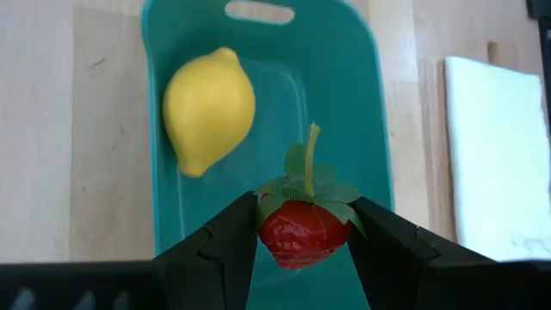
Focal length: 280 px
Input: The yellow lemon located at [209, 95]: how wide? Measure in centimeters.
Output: 4.2 cm
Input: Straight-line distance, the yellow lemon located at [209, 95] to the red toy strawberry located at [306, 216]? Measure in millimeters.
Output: 68 mm
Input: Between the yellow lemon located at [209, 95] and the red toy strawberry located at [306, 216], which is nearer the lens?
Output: The red toy strawberry
